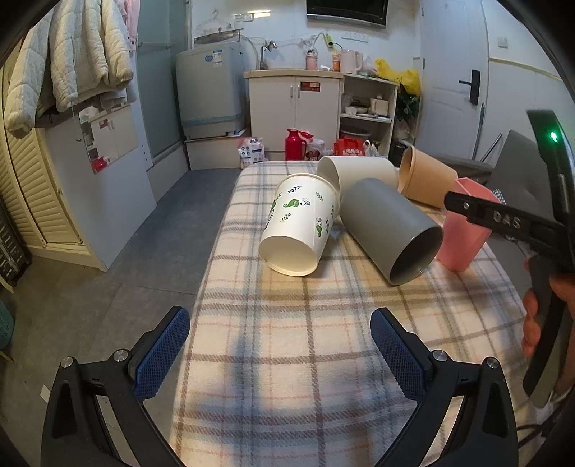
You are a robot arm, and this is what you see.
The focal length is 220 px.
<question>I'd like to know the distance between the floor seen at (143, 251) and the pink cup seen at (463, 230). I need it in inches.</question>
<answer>47.7 inches.</answer>
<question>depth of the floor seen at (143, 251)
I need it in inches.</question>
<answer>39.0 inches.</answer>
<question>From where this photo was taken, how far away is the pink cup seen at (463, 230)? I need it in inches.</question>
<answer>6.7 inches.</answer>
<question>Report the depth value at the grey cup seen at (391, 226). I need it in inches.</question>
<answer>6.7 inches.</answer>
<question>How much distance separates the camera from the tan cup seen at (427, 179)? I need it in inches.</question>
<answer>10.4 inches.</answer>
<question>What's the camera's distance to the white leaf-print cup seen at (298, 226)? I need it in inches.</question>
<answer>6.9 inches.</answer>
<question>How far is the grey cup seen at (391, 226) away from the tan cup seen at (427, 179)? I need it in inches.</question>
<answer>6.9 inches.</answer>
